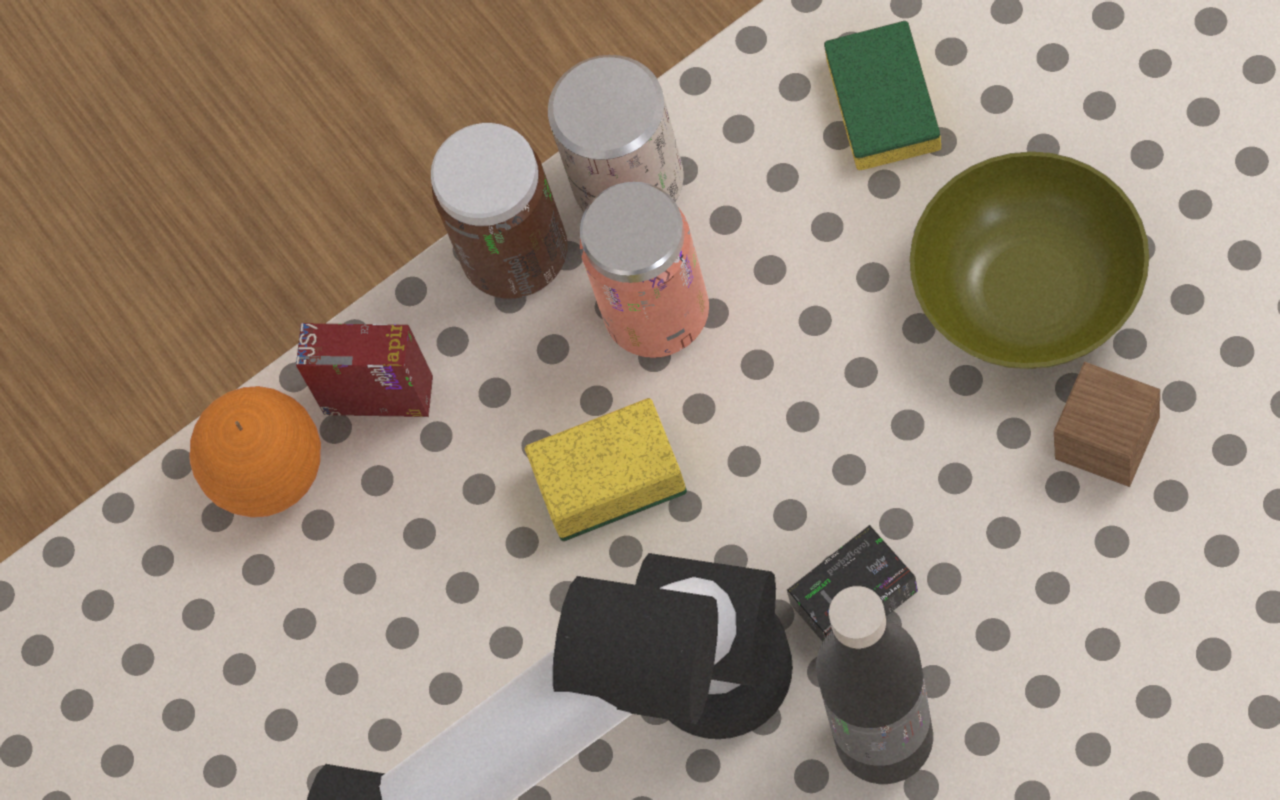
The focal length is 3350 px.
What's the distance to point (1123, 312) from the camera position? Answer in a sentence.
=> Measured from the camera, point (1123, 312) is 2.1 m away.
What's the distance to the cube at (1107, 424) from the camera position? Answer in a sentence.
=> Measured from the camera, the cube at (1107, 424) is 2.0 m away.
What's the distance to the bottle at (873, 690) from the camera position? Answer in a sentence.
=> Measured from the camera, the bottle at (873, 690) is 1.9 m away.
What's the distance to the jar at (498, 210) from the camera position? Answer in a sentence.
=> Measured from the camera, the jar at (498, 210) is 2.1 m away.
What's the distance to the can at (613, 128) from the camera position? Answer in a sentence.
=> Measured from the camera, the can at (613, 128) is 2.1 m away.
